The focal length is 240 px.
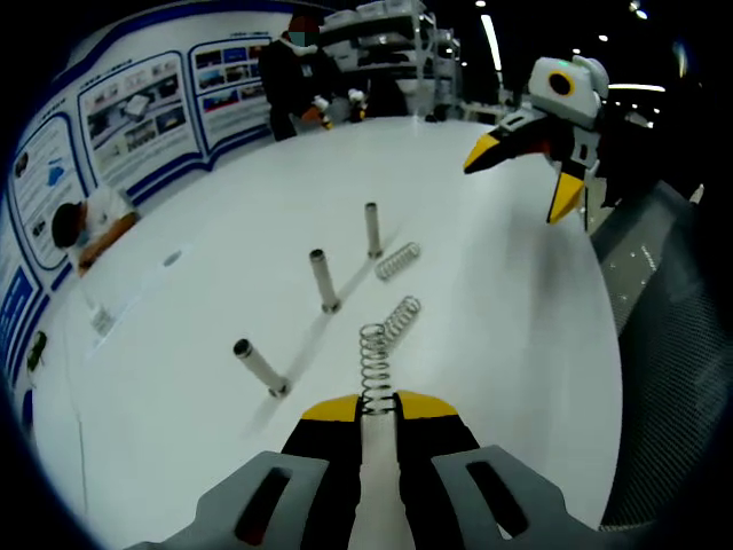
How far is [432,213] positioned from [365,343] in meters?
0.211

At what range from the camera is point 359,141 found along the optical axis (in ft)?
2.367

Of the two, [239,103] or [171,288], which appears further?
[239,103]

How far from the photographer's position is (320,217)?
13.06 inches

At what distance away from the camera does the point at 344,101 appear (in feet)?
3.952

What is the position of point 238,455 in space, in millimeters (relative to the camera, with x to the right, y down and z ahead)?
(-91, 119, 116)

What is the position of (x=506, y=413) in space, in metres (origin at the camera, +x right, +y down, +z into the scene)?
(0.090, 0.088, 0.127)

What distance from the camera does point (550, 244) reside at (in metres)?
0.251

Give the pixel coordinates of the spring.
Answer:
(375, 356)

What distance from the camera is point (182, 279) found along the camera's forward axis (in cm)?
26.1

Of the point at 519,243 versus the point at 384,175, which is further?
the point at 384,175

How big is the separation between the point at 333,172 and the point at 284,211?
0.583 ft

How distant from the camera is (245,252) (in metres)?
0.286

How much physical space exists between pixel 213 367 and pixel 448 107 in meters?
1.615

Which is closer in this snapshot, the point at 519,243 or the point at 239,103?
the point at 519,243

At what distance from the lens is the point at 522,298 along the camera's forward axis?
196mm

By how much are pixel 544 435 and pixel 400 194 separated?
0.362m

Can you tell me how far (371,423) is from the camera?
0.136 metres
